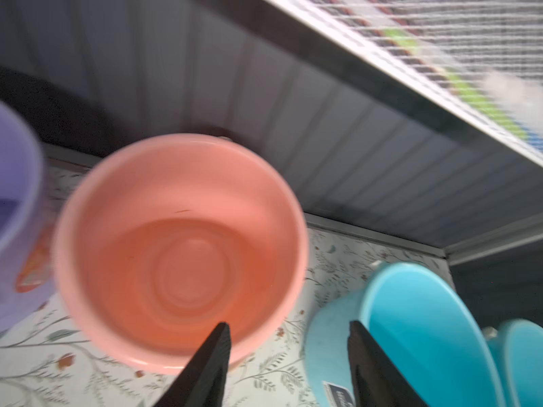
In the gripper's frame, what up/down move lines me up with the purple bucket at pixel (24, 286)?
Go 7.6 cm down.
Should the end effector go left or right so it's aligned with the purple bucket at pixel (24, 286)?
It's left for the purple bucket at pixel (24, 286).
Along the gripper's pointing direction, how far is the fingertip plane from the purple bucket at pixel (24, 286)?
Roughly 9.9 cm ahead of the tips.
